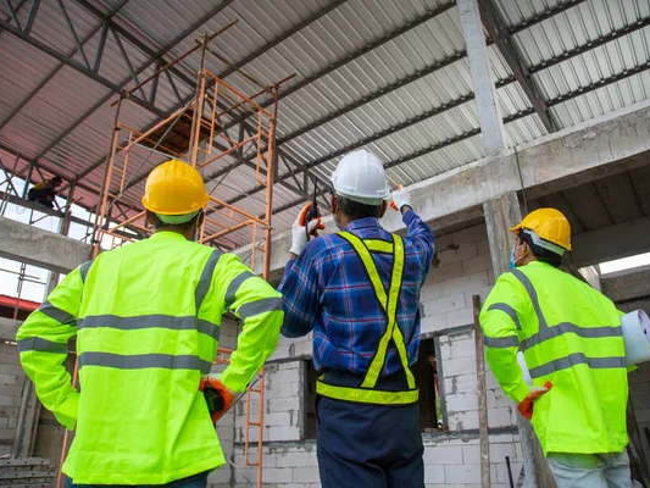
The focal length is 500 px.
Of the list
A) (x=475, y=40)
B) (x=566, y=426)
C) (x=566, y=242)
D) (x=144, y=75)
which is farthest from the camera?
(x=144, y=75)

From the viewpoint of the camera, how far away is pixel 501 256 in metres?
5.27

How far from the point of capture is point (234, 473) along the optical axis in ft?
32.1

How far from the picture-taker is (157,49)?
37.2 ft

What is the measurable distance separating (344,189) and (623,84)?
10.6 m

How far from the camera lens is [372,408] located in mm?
1710

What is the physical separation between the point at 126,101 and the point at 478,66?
30.6 feet

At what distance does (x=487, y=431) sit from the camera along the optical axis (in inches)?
249

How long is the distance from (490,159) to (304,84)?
6.49 m

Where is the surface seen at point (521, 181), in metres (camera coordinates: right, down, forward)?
(2.20, -0.70, 5.51)

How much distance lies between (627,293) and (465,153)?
5022 mm

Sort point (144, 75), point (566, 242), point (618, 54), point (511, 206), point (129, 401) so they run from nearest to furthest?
point (129, 401), point (566, 242), point (511, 206), point (618, 54), point (144, 75)

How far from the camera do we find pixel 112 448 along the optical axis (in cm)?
152

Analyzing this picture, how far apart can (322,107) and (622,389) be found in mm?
10406

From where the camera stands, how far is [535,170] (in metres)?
5.44

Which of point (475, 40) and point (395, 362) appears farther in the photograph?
point (475, 40)

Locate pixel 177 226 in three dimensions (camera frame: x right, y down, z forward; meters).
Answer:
(-0.60, -0.07, 2.05)

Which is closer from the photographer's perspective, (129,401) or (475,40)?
(129,401)

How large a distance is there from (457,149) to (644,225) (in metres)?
5.50

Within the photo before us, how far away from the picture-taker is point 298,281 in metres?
2.03

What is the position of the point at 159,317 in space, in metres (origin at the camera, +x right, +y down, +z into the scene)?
(-0.55, 0.25, 1.67)

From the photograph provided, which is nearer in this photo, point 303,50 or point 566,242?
point 566,242

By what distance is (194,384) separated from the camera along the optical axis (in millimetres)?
1618
